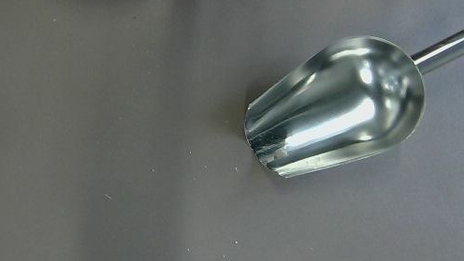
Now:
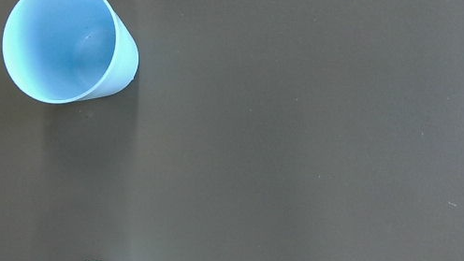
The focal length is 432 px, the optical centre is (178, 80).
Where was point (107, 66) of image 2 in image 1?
out of view
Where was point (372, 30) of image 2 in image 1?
[78, 61]
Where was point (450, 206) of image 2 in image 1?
[106, 197]
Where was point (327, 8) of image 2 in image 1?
[50, 40]
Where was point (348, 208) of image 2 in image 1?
[36, 192]
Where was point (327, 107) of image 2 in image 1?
[36, 114]
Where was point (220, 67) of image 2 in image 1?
out of view
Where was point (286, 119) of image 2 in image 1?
[5, 120]
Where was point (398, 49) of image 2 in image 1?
[93, 77]
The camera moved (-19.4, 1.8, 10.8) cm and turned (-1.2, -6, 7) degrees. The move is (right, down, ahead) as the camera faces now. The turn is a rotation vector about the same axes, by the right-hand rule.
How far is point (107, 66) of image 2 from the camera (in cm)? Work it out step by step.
Match in image 1: out of view, so can't triangulate
Depth by eye: about 34.4 cm
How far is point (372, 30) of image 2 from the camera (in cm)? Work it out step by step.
Match in image 1: (78, 61)
Lens distortion: small
Without the rotation = (78, 61) rotated by (1.2, 6, -7) degrees = (122, 62)
Parallax in x = 122 - 372 = -250 px
Pixels from centre = 122 - 178 = -56 px
Depth = (focal length * move right - pixels from centre * move ahead) / parallax = (432 * (-19.4) - (-56) * 10.8) / (-250) = (-8380.8 - (-604.8)) / (-250) = -7776 / (-250) = 31.1 cm
